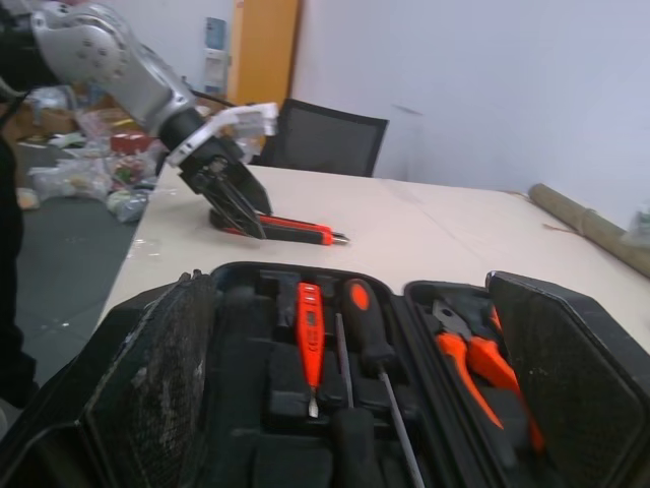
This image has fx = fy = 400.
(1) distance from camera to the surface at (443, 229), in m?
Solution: Estimated at 0.582 metres.
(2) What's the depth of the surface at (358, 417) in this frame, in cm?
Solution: 20.5 centimetres.
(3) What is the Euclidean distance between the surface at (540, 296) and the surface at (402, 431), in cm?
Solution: It comes to 15.7 centimetres.
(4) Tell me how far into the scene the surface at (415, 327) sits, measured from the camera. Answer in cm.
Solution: I'd estimate 28.5 centimetres.
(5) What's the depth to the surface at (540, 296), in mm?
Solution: Maybe 78 millimetres.
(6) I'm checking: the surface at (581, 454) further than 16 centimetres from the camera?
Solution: nope
